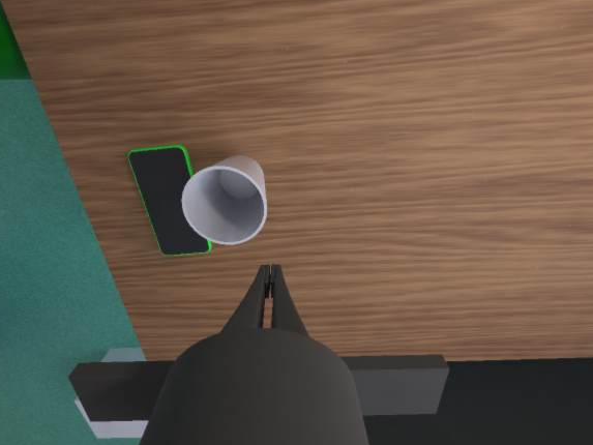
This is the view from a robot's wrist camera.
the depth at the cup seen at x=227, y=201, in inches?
14.7 in.
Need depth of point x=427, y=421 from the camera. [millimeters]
583 mm.
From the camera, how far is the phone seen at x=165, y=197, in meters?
0.384 m.
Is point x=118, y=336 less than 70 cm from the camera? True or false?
False.
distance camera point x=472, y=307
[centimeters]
47.8 cm.
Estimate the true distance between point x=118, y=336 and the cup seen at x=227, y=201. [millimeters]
1613 mm.
